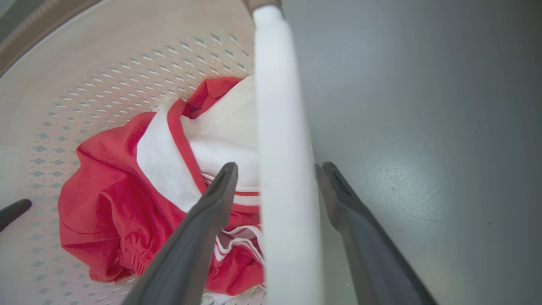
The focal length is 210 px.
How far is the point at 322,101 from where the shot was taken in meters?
0.212

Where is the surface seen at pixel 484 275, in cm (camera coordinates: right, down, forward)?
(17.8, 10.4, 15.8)

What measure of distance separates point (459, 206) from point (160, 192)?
243mm

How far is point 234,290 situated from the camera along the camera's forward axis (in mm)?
174

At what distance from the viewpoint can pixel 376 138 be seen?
19.4 cm

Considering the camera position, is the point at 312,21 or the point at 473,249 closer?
the point at 473,249

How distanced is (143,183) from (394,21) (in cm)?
27.8

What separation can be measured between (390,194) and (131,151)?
0.725ft

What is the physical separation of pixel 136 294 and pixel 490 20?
309 mm

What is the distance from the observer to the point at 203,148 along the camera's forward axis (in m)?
0.154

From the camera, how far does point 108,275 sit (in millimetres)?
183

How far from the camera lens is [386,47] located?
0.198 m

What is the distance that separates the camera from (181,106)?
163 millimetres

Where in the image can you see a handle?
(279, 105)

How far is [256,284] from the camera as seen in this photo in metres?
0.174

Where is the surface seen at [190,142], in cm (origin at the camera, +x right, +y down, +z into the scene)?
(-6.0, -0.7, 15.4)
